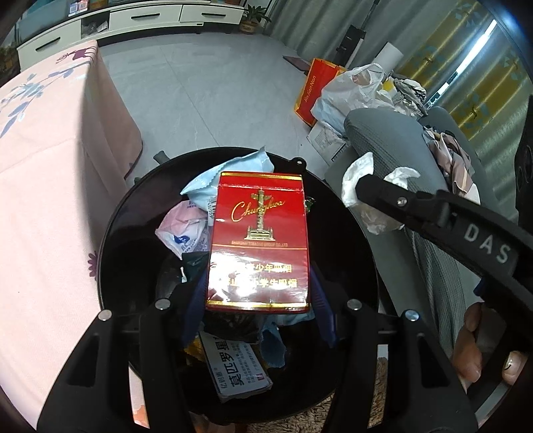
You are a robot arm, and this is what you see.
### Using clock directions with 12 straight ahead, is the black trash bin @ 110,233 nearer 3 o'clock or 9 o'clock for someone in front of the camera facing it?
[A] 9 o'clock
[B] 3 o'clock
[B]

### Pushing the black trash bin @ 110,233 leftward: does that bring it nearer the image centre?
[A] no
[B] yes
[A]

